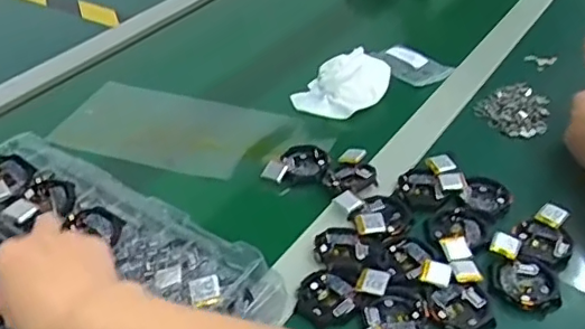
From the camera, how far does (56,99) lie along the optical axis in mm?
757

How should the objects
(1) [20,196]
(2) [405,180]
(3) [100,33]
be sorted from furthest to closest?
(3) [100,33]
(2) [405,180]
(1) [20,196]

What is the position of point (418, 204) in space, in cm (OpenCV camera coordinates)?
(11.4, 3.6, 56.7)

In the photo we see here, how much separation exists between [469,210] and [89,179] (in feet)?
1.097

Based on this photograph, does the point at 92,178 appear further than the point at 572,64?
No

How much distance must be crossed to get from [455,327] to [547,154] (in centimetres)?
25.7

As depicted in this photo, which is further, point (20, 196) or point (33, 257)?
point (20, 196)

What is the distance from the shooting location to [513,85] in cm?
70.4

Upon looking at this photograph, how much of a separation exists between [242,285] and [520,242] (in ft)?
0.778

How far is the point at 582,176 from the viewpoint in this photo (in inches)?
23.59

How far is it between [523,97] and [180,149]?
375 millimetres

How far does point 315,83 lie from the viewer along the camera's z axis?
0.735m

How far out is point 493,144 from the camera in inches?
26.15

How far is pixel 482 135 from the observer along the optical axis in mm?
672

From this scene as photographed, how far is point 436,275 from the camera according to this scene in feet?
1.617

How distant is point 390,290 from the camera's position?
495 mm

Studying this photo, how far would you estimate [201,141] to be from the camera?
66.4cm

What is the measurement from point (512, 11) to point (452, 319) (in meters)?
0.557

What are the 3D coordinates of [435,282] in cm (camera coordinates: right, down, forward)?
(11.2, 9.3, 49.1)

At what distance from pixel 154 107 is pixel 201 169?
14.3 centimetres

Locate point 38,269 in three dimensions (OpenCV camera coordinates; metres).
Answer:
(-0.158, 0.065, 0.391)

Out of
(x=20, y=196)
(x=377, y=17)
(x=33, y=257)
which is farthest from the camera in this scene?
(x=377, y=17)

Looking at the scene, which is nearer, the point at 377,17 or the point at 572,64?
the point at 572,64
